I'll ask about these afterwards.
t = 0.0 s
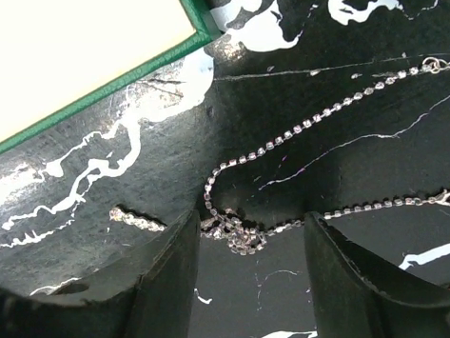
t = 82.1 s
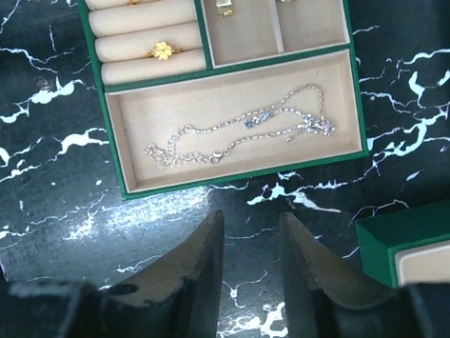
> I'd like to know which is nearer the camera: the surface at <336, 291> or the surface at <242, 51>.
The surface at <336, 291> is nearer the lens.
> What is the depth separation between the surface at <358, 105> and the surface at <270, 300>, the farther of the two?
Something like 1.6 inches.
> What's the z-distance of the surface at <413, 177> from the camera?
Close to 9.8 inches.
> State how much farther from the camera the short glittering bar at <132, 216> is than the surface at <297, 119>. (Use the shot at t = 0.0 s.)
Estimated 0.9 inches.
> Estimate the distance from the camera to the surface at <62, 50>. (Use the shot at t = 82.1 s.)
It's 9.7 inches away.
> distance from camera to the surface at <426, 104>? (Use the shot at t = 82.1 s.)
The camera is 9.6 inches from the surface at <426, 104>.
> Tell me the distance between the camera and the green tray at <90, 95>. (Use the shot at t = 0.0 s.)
Maybe 4.6 inches.
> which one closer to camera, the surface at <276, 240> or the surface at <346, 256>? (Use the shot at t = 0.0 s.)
The surface at <346, 256> is nearer the lens.
